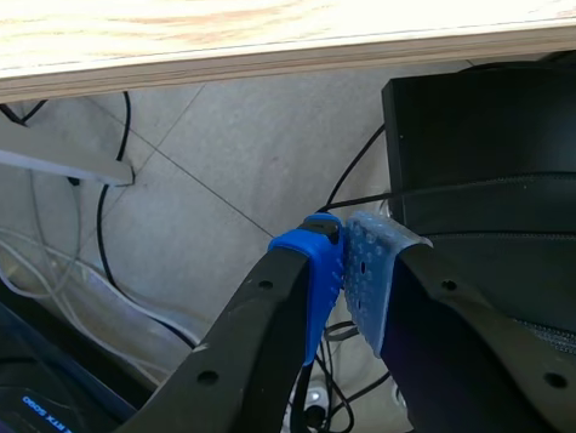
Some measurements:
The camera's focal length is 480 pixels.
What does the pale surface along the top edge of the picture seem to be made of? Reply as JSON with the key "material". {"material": "wood"}
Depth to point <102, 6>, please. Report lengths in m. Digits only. 0.089
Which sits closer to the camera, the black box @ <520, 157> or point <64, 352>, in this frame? black box @ <520, 157>
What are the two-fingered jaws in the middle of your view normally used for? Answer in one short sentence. They are used for gripping and picking up objects.
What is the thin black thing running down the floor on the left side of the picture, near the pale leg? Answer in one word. Cable
